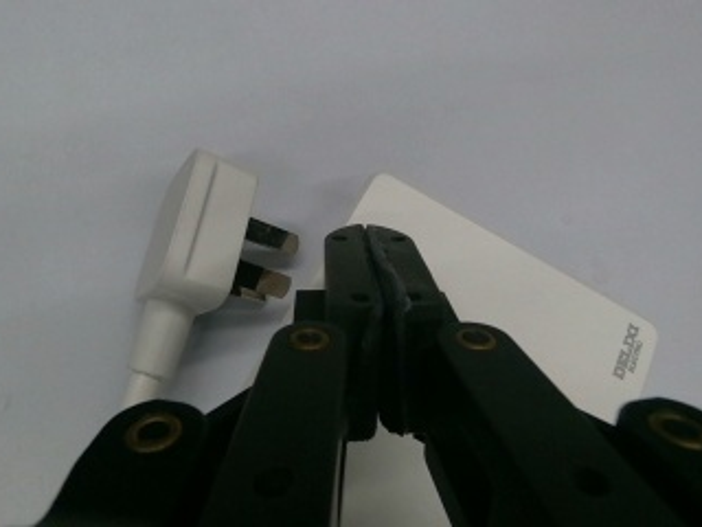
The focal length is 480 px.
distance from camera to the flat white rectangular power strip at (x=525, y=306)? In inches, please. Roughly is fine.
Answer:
5
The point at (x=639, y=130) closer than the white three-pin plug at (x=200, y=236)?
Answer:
Nope.
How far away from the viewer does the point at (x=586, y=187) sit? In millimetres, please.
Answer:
165
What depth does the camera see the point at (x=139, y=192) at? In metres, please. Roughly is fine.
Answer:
0.14
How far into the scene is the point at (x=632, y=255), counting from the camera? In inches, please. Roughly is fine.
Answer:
6
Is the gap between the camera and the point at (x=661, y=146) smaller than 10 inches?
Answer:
Yep.
